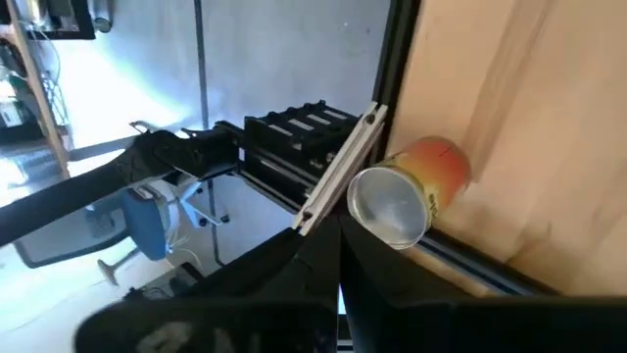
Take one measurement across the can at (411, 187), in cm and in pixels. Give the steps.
True span ≈ 5.5 cm
Edges: (382, 160), (439, 212)
Span in the image = √((439 - 382)² + (212 - 160)²) = 77 px
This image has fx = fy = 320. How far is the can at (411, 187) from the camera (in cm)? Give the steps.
Depth = focal length · true span / span in the image = 320 · 5.5 / 77 = 22.9 cm
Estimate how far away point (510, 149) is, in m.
0.26
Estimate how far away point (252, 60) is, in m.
1.60
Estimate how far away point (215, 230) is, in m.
2.36
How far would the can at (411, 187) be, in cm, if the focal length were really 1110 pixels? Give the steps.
Depth = focal length · true span / span in the image = 1110 · 5.5 / 77 = 79.3 cm
